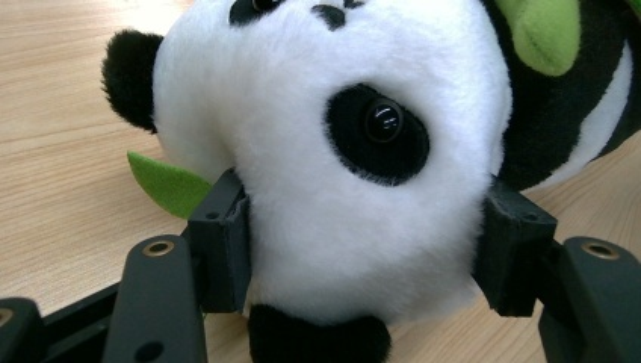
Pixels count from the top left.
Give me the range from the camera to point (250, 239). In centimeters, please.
8.5
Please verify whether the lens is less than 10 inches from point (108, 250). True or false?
True
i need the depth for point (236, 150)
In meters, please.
0.085
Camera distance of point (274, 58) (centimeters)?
8.4
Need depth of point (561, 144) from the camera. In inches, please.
4.0
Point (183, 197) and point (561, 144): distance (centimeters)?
12.8
